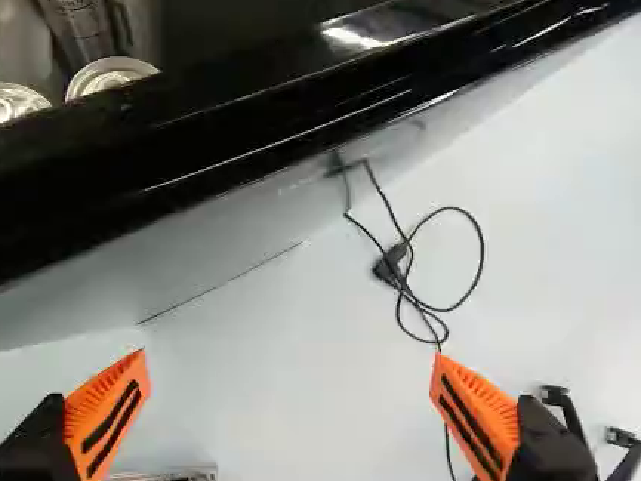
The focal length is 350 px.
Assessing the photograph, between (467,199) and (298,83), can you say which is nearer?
(298,83)

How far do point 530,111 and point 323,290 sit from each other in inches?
38.87

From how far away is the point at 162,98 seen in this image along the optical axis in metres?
0.108

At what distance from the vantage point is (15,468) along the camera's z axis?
88 millimetres

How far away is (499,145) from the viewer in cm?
127.1

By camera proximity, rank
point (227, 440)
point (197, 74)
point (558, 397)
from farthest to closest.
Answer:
point (558, 397) → point (227, 440) → point (197, 74)

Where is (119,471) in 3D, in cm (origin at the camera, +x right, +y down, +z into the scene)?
(-45.3, 51.9, 70.1)

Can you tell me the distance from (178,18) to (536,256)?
123.4cm

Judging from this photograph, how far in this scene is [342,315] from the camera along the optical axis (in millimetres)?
971

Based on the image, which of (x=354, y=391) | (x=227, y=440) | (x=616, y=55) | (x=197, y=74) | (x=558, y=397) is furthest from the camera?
(x=616, y=55)

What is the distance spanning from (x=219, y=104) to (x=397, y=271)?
97.6 cm

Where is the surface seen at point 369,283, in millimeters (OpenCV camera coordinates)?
(137, 125, 1017)

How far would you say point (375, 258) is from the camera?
1.040m

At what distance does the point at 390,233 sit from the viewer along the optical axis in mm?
1072

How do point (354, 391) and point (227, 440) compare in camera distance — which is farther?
point (354, 391)

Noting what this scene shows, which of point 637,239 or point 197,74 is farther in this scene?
point 637,239

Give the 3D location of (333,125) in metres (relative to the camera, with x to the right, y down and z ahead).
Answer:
(0.004, -0.043, 0.142)

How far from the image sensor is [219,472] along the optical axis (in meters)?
0.773

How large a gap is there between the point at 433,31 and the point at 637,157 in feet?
5.920

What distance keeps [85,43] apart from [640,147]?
6.149ft

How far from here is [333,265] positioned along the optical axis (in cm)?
99.3

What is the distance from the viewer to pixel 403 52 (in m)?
0.145

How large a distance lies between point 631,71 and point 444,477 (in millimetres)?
1710
